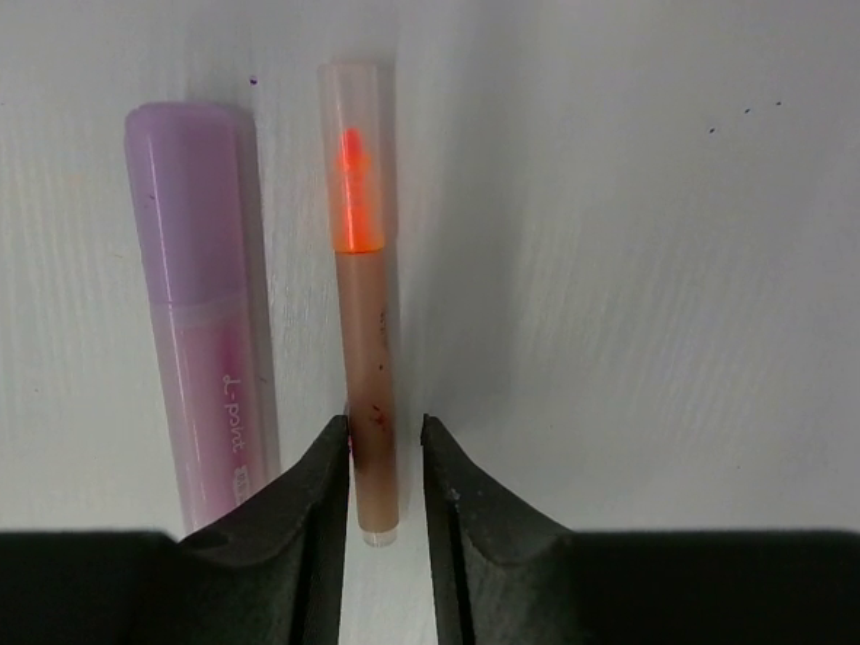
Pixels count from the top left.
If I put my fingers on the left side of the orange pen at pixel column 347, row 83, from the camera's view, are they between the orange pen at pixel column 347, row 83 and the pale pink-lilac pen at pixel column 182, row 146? yes
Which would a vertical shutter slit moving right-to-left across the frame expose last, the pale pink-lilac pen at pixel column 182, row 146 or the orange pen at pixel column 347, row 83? the pale pink-lilac pen
